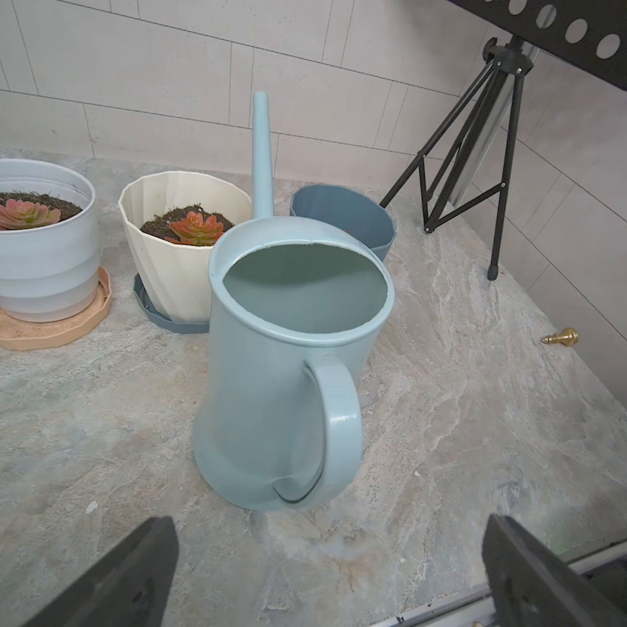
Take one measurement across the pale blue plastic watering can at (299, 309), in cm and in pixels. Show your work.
Actual size ~ 9.2 cm
Edge pixels: (212, 291), (381, 326)
Size in the image = sqrt((381 - 212)**2 + (326 - 291)**2) = 173 px
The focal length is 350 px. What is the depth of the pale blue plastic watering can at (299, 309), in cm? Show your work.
Distance = focal length * actual size / size in the image = 350 * 9.2 / 173 = 18.6 cm
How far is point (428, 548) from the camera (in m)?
0.32
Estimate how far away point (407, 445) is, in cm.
38.0
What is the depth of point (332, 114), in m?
0.69
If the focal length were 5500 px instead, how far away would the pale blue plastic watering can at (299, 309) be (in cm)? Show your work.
Distance = focal length * actual size / size in the image = 5500 * 9.2 / 173 = 292.5 cm
